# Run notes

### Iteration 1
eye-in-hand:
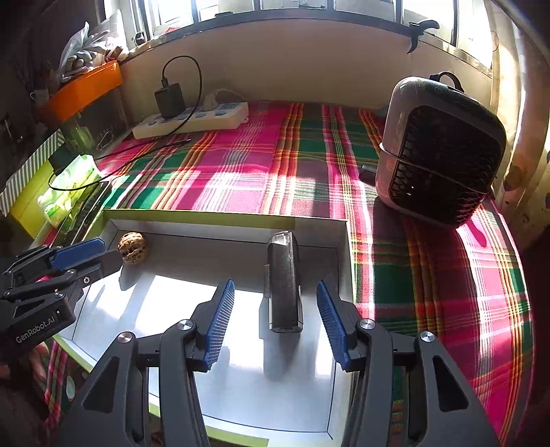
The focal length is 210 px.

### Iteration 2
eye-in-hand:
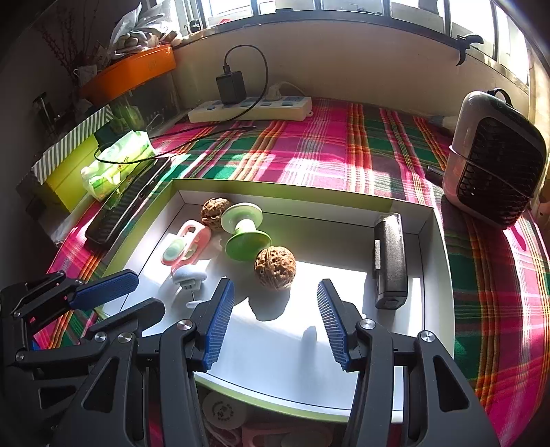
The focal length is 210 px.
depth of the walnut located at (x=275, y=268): 13.4 cm
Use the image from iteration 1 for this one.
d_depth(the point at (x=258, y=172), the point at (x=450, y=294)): 10.8 cm
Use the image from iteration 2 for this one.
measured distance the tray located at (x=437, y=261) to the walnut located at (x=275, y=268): 11.6 cm
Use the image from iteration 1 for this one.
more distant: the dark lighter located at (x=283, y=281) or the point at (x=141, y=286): the point at (x=141, y=286)
